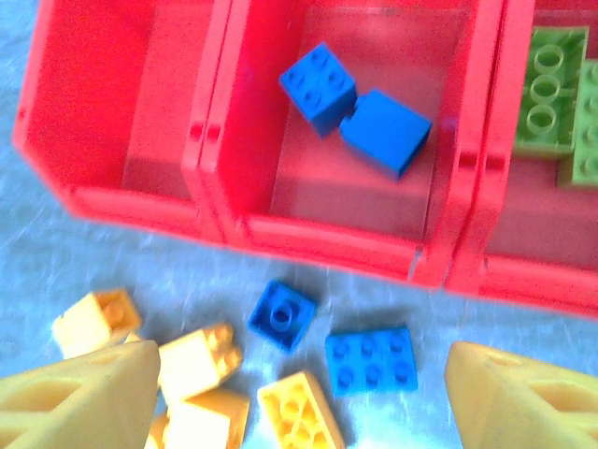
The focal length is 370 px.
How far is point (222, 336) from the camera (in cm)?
23.3
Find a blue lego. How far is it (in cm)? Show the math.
Location: (283, 313)
Edge pixels: (269, 339), (296, 292)
Size in the image = √((296 - 269)² + (339 - 292)²) = 54 px
Real size ≈ 3.3 cm
Distance = focal length · real size / size in the image = 370 · 3.3 / 54 = 22.6 cm
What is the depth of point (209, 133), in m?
0.173
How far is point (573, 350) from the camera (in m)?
0.198
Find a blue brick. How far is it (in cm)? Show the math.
Location: (319, 84)
Edge pixels: (299, 109), (346, 70)
Size in the image = √((346 - 299)² + (109 - 70)²) = 61 px
Real size ≈ 3.3 cm
Distance = focal length · real size / size in the image = 370 · 3.3 / 61 = 20.0 cm
